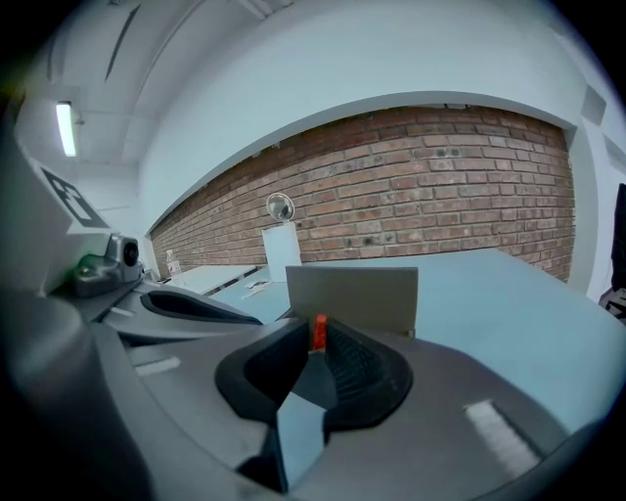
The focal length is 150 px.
Need the farther of the holder seen at (358, 294) and the spot at pixel (330, 170) from the camera. the spot at pixel (330, 170)
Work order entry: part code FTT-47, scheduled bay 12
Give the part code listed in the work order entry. FTT-47
Depth of the spot at pixel (323, 282) from the viewer? Give it in m. 0.164 metres
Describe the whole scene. A wide fisheye view looks over dark gripper parts toward a pale blue table in a white-walled room. A flat grey panel stands just beyond the gripper, and a white stand with a round object on top is farther back. Behind the table is a brick wall section, and a lit ceiling light is at the upper left.
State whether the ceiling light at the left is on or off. The ceiling light is on.
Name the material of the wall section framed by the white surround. Reddish-brown brick
